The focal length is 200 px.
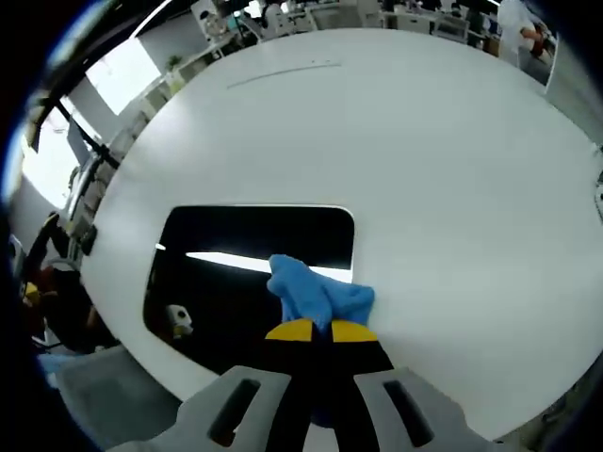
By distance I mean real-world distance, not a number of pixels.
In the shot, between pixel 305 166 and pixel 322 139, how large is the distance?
0.043 m

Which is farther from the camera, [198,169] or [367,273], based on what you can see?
[198,169]

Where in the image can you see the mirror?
(251, 235)

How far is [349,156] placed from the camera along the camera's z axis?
18.9 cm

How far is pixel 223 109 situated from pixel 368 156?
0.305 m

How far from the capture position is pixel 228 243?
0.170 metres

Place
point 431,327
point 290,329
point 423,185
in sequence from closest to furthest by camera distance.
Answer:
point 290,329
point 431,327
point 423,185

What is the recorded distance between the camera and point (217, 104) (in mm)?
335

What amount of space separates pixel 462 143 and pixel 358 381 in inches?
10.14

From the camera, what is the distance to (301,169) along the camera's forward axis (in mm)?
194

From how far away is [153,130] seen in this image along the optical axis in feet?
1.408

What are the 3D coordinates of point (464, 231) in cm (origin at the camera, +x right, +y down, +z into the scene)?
(13.3, 0.0, 13.5)

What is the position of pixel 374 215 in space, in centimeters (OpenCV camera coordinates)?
(5.3, -1.3, 15.8)

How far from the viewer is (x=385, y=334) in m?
0.120

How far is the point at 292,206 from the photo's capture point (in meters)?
0.172

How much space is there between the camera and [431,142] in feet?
0.586

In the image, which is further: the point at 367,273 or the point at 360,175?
the point at 360,175

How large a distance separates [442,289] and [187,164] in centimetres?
35.4
